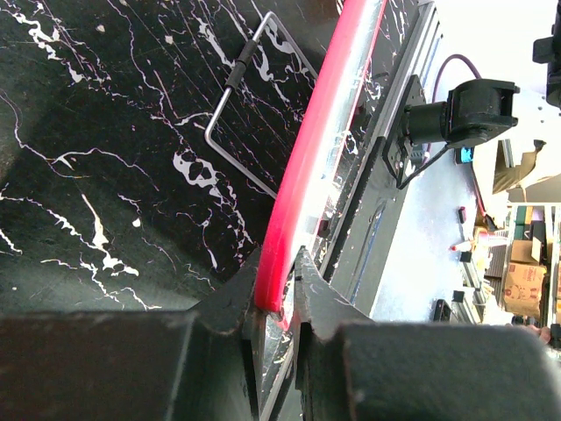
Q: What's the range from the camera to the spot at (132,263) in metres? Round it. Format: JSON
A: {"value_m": 0.23}
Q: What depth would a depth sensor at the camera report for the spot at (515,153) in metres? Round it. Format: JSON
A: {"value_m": 1.33}
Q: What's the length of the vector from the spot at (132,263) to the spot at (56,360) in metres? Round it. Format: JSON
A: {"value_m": 0.22}
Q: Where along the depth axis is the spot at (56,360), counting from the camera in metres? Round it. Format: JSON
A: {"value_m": 0.03}
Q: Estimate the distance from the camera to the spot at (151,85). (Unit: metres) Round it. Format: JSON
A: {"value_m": 0.24}
